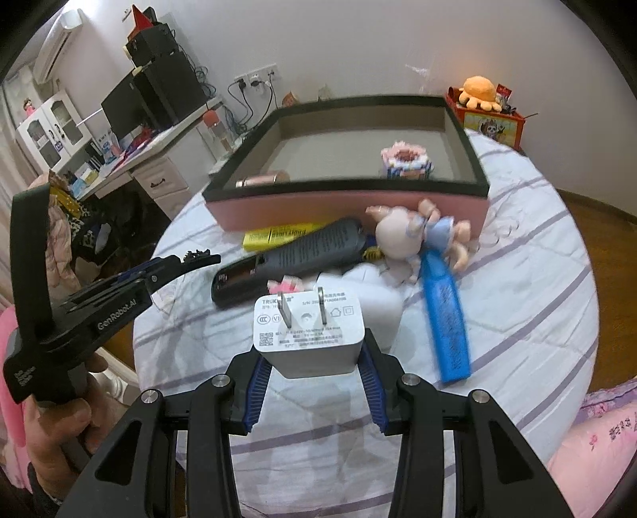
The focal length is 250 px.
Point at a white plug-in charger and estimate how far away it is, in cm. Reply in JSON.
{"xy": [309, 333], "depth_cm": 8.5}
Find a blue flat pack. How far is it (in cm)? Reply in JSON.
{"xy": [446, 319], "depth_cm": 14.9}
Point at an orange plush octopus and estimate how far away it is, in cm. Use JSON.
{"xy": [480, 94], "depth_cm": 59.4}
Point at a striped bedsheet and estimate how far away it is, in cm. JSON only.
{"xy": [518, 287], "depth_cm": 15.0}
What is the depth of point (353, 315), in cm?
8.8
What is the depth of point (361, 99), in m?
0.305
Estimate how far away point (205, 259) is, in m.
0.224
